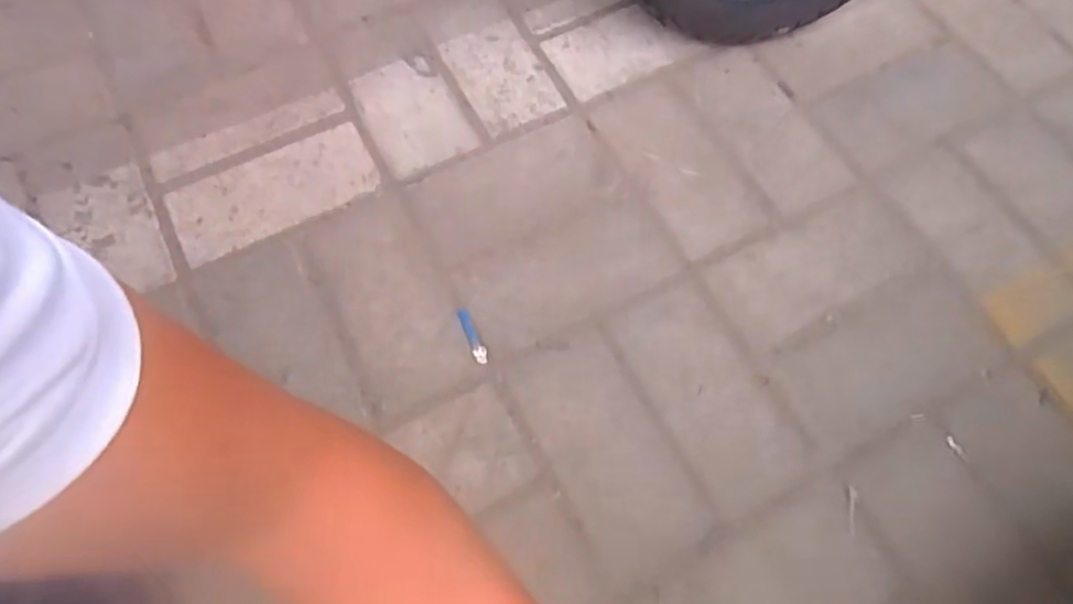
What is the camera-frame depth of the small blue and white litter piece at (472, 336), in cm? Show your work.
Opposite edges: (458, 309), (485, 364)
Real size across the view ≈ 5.3 cm
Apparent size = √((485 − 458)² + (364 − 309)²) = 61 px
Focal length ≈ 650 px
Distance = focal length × real size / apparent size = 650 × 5.3 / 61 = 56.5 cm
